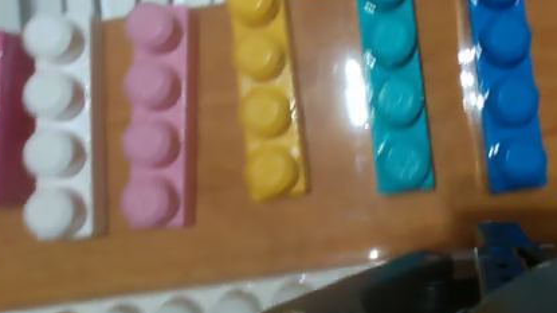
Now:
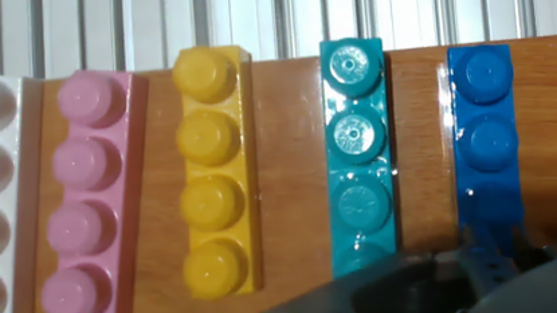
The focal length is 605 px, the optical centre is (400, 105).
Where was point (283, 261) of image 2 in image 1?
[328, 167]
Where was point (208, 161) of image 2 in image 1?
[261, 76]
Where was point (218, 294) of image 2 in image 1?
[274, 193]
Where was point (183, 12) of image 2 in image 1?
out of view
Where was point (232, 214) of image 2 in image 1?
[283, 123]
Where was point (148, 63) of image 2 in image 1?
[196, 1]
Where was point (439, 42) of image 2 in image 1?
out of view
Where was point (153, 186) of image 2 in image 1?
[209, 107]
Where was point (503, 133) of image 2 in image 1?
[518, 31]
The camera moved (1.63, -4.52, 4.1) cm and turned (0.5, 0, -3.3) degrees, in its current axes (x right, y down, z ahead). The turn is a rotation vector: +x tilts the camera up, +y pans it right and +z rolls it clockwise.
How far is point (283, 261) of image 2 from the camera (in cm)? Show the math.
Same point in image 1: (328, 167)
Lens distortion: small
With the camera's turn undone = (328, 167) rotated by (-0.5, 0, 3.3) degrees = (324, 168)
Disparity in y = 168 - 261 = -93 px
Pixels from centre = 168 - 105 = 63 px
Depth = (focal length * move down - pixels from centre * move ahead) / disparity = (605 * (-4.52) - 63 * 4.1) / (-93) = (-2734.6 - 258.3) / (-93) = -2992.9 / (-93) = 32.2 cm
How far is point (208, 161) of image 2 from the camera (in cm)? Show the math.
Same point in image 1: (261, 76)
Lens distortion: small
With the camera's turn undone = (261, 76) rotated by (-0.5, 0, 3.3) degrees = (263, 73)
Disparity in y = 73 - 161 = -88 px
Pixels from centre = 73 - 105 = -32 px
Depth = (focal length * move down - pixels from centre * move ahead) / disparity = (605 * (-4.52) - (-32) * 4.1) / (-88) = (-2734.6 - (-131.2)) / (-88) = -2603.4 / (-88) = 29.6 cm
